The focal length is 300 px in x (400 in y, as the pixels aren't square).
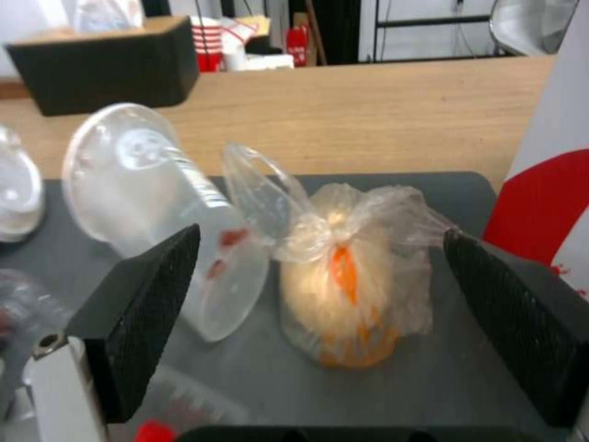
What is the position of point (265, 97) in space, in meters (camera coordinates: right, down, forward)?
(-0.046, -0.140, 0.448)

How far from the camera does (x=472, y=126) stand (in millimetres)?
356

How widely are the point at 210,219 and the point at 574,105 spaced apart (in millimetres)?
195

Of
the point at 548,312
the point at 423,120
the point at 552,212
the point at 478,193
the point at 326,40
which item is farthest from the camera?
the point at 326,40

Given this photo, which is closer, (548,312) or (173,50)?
(548,312)

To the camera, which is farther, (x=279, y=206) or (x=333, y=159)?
(x=333, y=159)

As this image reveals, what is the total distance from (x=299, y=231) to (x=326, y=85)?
33.0cm

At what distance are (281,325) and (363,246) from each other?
0.075m

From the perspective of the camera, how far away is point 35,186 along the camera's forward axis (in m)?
0.282

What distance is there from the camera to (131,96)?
1.427 feet

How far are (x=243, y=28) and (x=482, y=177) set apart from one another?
35.96 inches

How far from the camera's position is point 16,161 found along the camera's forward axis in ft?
0.888

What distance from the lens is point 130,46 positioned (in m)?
0.404

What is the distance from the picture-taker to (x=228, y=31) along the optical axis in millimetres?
973

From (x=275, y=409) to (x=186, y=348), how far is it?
68 millimetres

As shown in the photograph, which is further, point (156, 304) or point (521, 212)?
point (521, 212)

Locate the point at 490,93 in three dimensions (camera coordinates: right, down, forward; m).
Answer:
(0.264, -0.132, 0.406)

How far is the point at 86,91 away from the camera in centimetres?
42.8

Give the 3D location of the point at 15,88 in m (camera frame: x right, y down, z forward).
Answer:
(-0.472, -0.168, 0.497)

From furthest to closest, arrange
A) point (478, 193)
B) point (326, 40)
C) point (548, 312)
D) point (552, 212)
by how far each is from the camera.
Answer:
point (326, 40) > point (478, 193) > point (552, 212) > point (548, 312)

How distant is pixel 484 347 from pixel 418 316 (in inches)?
1.80

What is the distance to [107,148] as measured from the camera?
0.205 m

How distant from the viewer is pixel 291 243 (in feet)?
0.591
